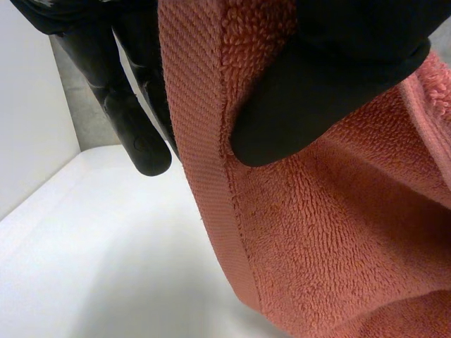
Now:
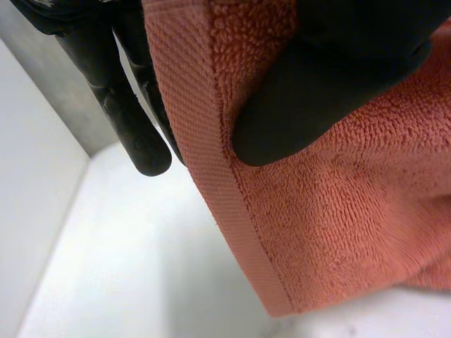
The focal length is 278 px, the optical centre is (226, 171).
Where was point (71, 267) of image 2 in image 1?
out of view
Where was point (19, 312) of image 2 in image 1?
out of view
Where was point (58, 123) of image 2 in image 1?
[61, 102]
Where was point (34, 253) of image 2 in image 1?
out of view
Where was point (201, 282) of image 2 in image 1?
[126, 315]
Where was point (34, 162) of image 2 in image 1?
[15, 128]
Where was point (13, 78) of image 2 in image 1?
[33, 45]
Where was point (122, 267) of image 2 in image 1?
[50, 268]
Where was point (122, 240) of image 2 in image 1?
[66, 238]
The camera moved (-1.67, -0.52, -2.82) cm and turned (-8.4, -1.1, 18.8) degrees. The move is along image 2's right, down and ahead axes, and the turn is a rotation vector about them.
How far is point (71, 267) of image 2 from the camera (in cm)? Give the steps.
Match in image 1: out of view, so can't triangulate
Depth ~ 36.9 cm
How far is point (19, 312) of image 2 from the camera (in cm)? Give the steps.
Match in image 1: out of view, so can't triangulate
Depth ~ 32.2 cm
